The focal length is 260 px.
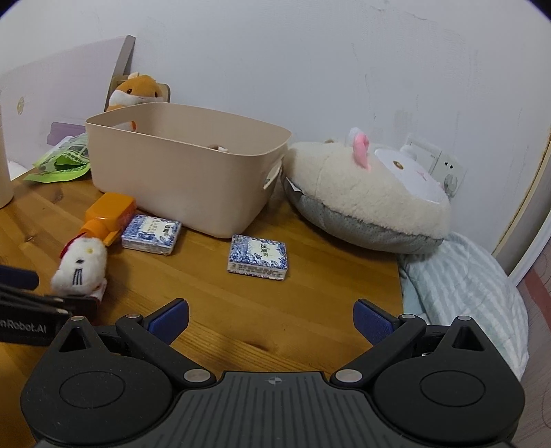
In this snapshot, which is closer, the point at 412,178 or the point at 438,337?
the point at 438,337

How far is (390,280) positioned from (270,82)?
0.492m

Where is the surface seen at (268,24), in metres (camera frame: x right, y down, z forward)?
(-0.017, -0.496, 0.437)

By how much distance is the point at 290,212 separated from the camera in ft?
1.398

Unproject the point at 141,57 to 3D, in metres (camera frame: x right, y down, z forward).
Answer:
(-0.396, -0.541, 0.534)

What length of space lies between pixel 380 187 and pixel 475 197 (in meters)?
0.446

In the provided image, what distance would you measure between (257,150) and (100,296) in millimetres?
343

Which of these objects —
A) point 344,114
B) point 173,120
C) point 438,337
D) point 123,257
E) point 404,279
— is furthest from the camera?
point 344,114

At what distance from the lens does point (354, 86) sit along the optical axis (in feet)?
1.556

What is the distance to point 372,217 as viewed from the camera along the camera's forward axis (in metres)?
0.298

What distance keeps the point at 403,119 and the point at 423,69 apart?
0.138 m

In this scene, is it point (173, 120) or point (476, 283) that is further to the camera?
point (173, 120)

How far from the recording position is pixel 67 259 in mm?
178

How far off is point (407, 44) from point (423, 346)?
0.603 meters

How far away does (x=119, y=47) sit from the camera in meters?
0.477

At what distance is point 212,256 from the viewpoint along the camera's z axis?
0.979 ft

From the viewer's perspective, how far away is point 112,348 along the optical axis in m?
0.076

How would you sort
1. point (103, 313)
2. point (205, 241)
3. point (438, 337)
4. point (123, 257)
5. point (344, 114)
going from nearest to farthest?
point (438, 337), point (103, 313), point (123, 257), point (205, 241), point (344, 114)

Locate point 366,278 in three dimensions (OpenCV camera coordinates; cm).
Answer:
(12.3, 5.1, 33.2)

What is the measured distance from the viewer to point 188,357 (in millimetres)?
193

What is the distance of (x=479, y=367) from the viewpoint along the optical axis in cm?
4.8

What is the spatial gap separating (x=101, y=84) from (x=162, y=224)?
2.057 ft

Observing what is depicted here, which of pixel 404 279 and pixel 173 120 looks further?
pixel 173 120
